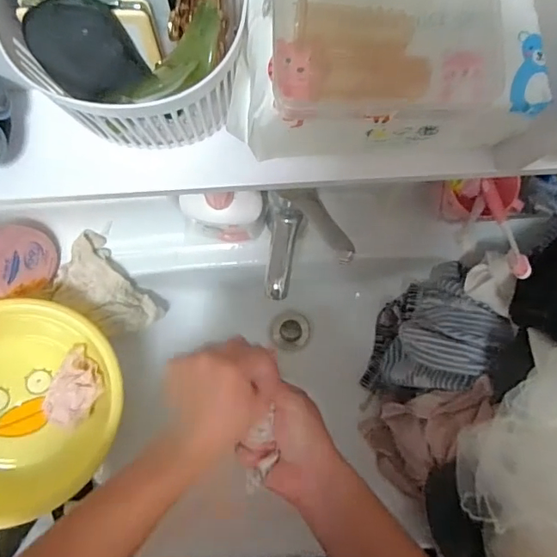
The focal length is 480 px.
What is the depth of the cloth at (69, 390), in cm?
57.6
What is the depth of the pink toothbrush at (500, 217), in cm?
51.0
